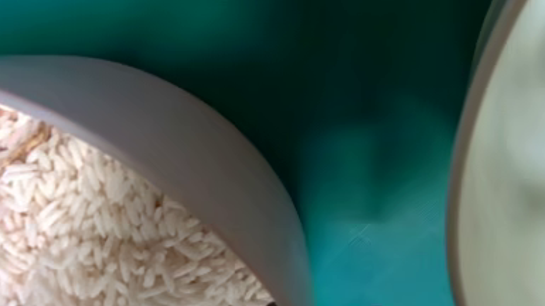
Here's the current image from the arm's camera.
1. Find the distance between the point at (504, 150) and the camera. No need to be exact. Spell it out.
Eighty-seven millimetres
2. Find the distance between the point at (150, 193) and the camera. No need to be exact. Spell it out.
One hundred three millimetres
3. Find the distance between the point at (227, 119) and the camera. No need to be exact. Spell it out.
One hundred six millimetres
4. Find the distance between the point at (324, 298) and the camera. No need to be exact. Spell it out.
One hundred twenty-five millimetres
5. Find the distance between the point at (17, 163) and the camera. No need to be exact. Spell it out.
One hundred six millimetres
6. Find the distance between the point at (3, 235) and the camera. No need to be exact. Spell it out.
One hundred nine millimetres
